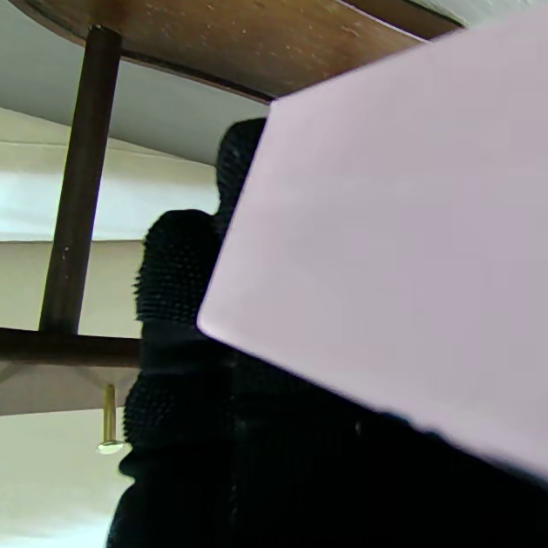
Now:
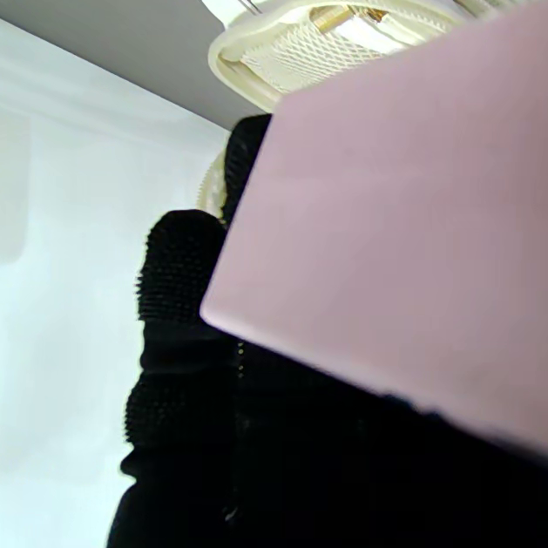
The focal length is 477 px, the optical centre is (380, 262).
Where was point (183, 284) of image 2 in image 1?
on the gripper
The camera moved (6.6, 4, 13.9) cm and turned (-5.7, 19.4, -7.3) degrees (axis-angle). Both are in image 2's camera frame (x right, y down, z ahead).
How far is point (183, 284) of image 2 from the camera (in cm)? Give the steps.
Same point in image 1: it moves with the camera, so can't triangulate
Depth by eye ≈ 9.3 cm
